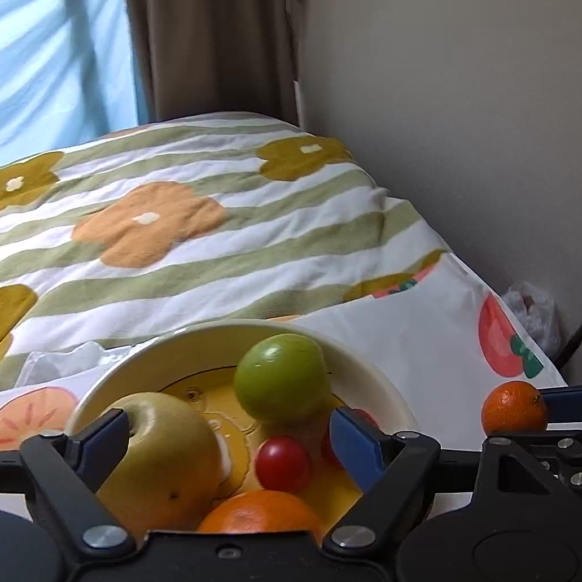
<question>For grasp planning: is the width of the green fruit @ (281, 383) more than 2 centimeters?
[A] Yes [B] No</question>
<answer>A</answer>
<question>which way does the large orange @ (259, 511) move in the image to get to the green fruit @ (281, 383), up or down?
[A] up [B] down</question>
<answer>A</answer>
